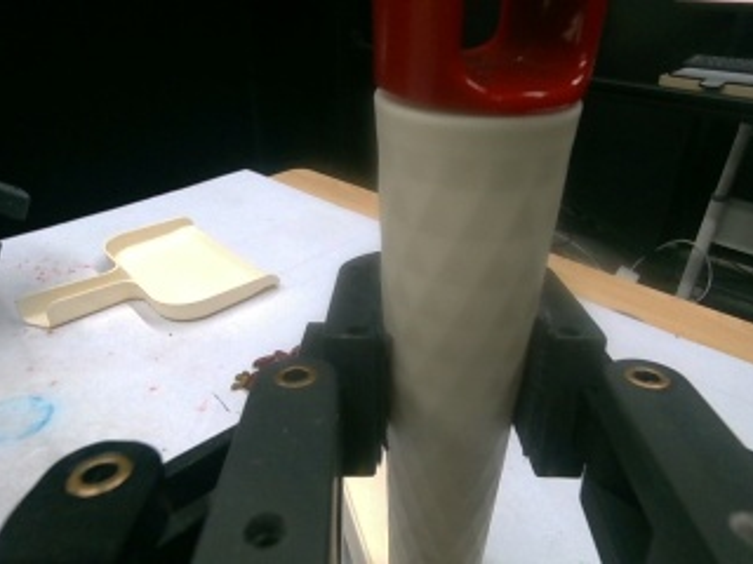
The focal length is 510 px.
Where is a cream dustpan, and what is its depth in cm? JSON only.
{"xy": [177, 271], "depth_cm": 49.1}
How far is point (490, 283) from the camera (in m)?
0.068
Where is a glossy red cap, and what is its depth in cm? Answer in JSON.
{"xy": [518, 76], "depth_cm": 5.8}
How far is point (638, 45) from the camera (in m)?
1.648
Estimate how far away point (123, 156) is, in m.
1.139
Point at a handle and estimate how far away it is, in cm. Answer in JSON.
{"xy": [78, 299], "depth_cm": 42.3}
